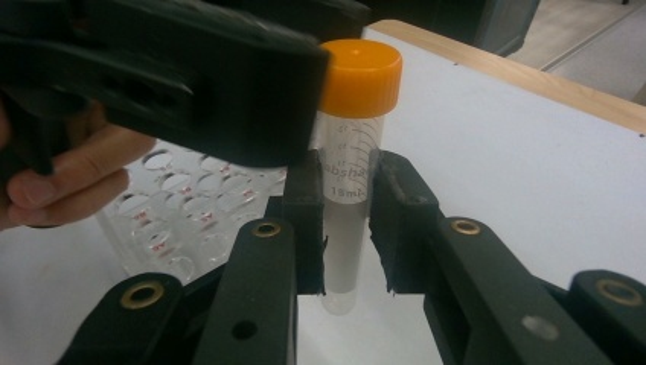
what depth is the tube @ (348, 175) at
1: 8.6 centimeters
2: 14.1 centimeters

1

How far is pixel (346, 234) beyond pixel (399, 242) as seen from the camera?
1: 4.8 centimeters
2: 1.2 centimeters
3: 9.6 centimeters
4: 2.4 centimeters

4

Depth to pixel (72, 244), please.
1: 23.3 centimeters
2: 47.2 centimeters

1

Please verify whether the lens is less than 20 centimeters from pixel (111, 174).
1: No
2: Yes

2

